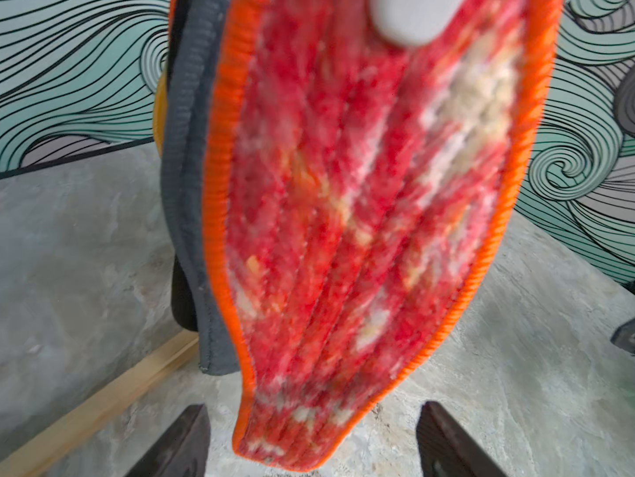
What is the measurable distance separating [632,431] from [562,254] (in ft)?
0.953

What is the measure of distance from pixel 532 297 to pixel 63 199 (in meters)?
0.654

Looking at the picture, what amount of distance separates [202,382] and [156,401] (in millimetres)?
37

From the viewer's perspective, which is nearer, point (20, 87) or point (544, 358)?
point (20, 87)

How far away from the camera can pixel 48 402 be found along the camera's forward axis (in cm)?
22.1

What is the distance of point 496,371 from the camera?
1.167 feet

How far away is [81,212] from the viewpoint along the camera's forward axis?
1.097ft

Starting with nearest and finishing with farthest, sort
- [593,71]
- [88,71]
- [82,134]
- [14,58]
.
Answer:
[14,58] < [88,71] < [82,134] < [593,71]

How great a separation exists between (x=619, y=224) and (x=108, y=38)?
35.04 inches

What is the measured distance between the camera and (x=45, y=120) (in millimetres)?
370

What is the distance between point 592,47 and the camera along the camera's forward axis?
51.6cm

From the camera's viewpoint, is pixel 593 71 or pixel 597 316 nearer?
pixel 597 316

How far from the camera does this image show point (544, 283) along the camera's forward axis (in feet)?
1.609

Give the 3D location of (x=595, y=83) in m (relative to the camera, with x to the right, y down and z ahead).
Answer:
(0.482, -0.251, 0.529)

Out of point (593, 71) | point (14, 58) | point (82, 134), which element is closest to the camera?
point (14, 58)

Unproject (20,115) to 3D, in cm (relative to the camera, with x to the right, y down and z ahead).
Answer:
(-35.8, -13.9, 35.1)

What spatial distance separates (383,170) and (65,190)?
42.7 cm

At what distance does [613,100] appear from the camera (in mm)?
523

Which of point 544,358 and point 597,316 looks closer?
point 544,358

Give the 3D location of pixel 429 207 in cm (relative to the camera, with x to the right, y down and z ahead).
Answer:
(2.5, -0.6, 6.5)

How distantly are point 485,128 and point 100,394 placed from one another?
0.272m

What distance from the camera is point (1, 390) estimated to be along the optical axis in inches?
8.59

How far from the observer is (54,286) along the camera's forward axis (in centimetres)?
27.7
